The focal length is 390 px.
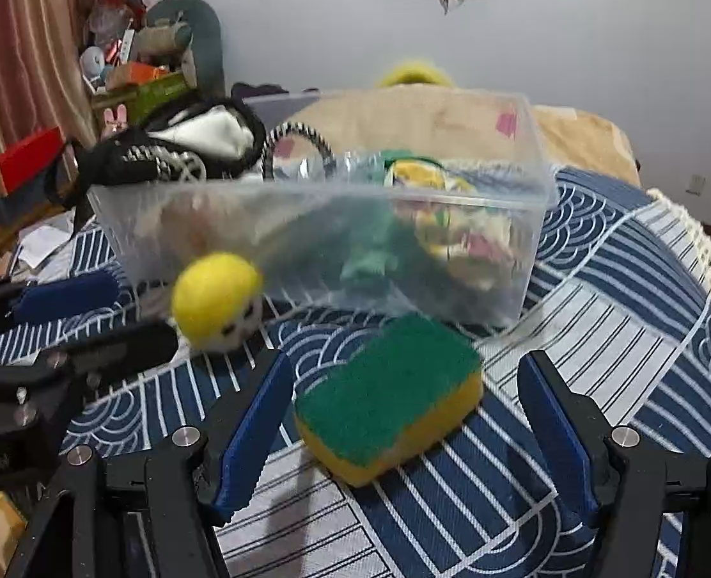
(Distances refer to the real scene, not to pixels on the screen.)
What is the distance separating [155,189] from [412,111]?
19.0cm

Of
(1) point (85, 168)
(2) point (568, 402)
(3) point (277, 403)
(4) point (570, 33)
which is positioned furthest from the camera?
(4) point (570, 33)

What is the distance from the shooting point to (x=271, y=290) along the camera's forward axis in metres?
0.21

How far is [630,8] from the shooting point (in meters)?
0.89

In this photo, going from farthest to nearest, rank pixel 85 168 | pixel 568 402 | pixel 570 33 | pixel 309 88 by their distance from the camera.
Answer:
pixel 309 88
pixel 570 33
pixel 85 168
pixel 568 402

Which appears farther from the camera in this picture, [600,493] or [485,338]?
[485,338]

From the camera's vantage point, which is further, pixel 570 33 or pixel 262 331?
pixel 570 33

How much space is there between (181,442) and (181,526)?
0.92 inches

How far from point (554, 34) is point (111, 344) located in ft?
5.11

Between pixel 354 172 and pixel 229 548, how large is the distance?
19.2 cm

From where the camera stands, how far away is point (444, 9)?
115.9 centimetres

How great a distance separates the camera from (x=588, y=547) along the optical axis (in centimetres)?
9.5

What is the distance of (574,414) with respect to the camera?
78 mm

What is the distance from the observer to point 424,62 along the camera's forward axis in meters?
1.32

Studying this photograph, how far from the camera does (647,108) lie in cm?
110.3

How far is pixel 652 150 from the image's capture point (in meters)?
1.20

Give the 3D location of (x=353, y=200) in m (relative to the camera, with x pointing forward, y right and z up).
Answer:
(0.152, -0.001, 0.034)

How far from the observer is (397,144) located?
29.8 centimetres

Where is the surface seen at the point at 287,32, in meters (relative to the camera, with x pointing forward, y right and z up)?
(1.388, -0.317, 1.056)

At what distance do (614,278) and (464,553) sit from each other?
0.494 feet

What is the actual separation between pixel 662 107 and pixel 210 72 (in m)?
1.89

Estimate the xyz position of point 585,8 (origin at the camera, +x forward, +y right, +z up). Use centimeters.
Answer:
(96.3, 79.5, 100.0)
